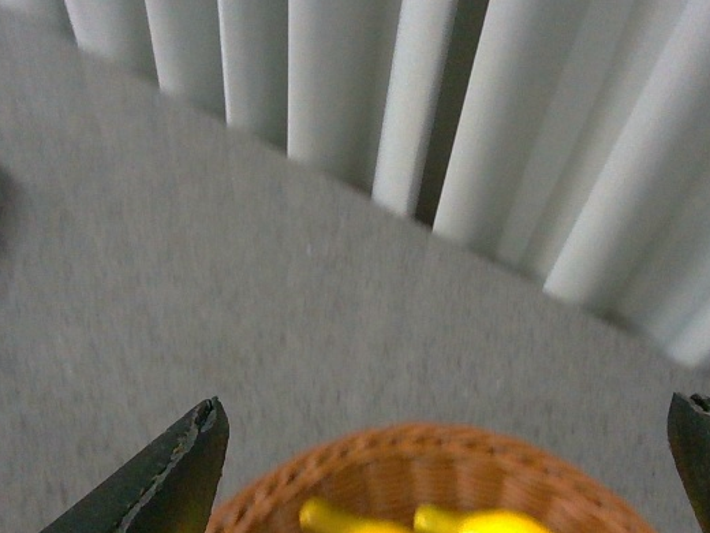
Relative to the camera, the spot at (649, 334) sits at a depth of 0.444 meters.
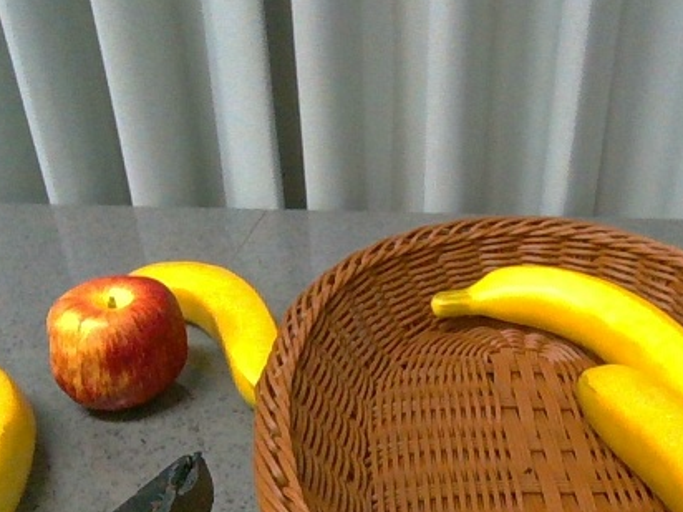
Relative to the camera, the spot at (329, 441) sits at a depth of 0.292 meters.
